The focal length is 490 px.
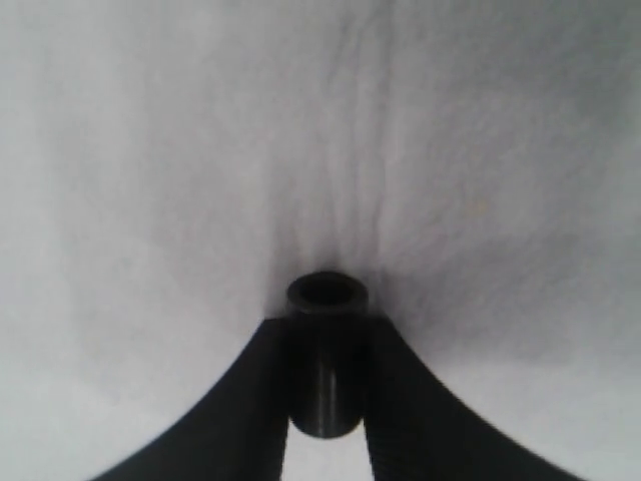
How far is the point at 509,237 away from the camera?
115 mm

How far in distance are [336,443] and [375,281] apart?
54 mm

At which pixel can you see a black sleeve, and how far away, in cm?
(326, 394), 10.7 cm

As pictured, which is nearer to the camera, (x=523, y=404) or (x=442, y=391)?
(x=442, y=391)

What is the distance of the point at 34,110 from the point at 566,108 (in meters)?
0.11

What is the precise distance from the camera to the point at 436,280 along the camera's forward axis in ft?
0.40

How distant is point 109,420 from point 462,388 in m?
0.10

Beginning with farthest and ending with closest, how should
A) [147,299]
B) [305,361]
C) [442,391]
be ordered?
[147,299] → [305,361] → [442,391]

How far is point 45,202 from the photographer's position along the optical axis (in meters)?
0.12

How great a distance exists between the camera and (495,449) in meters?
0.07

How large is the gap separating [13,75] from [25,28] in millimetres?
11

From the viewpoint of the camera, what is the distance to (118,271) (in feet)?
0.41

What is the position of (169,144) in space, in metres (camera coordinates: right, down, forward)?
(-0.034, -0.017, 0.111)

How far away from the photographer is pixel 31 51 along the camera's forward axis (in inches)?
4.13

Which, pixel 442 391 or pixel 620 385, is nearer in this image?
pixel 442 391

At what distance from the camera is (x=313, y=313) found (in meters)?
0.10

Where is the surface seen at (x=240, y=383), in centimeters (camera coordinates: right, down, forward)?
(-1.4, 2.8, 8.5)

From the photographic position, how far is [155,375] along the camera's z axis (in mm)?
137
